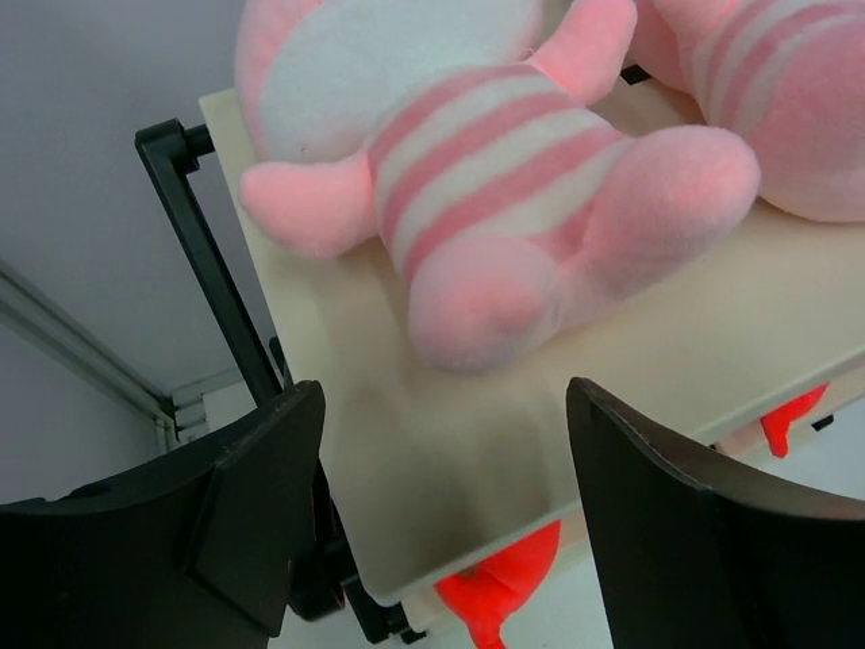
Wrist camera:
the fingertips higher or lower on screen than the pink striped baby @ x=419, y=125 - lower
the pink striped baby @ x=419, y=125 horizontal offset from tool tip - 7 millimetres left
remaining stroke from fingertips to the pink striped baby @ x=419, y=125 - 61 millimetres
